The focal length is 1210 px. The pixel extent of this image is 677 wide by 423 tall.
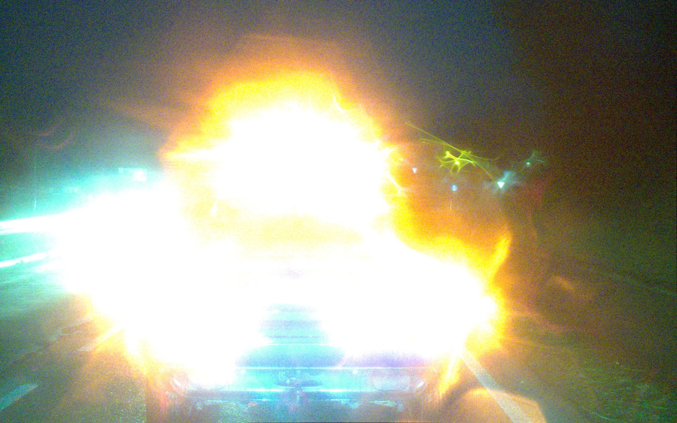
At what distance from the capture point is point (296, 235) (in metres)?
6.43

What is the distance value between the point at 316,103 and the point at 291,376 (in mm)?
1442

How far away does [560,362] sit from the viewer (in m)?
9.93

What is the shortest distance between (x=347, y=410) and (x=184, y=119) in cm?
174

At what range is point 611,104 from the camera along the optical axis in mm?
36009

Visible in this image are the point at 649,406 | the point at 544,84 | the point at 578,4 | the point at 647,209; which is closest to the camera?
the point at 649,406

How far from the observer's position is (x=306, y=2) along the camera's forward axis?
20.9ft

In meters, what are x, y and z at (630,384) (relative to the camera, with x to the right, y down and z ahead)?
(2.15, 1.29, 8.82)

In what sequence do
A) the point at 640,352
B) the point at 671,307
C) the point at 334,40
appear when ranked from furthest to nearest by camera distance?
the point at 671,307
the point at 640,352
the point at 334,40

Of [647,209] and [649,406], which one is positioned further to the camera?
[647,209]

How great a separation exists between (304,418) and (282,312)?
0.57 metres

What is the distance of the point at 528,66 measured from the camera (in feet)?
166

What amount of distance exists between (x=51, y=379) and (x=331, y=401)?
4.03 meters

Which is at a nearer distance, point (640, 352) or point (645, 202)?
point (640, 352)

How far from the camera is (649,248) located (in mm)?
26559

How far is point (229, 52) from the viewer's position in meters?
6.40

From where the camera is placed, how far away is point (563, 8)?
3871cm

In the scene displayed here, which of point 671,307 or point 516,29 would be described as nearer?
point 671,307

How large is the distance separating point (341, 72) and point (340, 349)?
146cm

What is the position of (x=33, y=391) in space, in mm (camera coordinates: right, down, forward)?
(-2250, 1362, 8974)

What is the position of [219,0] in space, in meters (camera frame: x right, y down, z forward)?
(-0.61, -1.08, 6.34)

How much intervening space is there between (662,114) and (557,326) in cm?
2052

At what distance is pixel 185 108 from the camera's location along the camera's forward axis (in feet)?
21.0
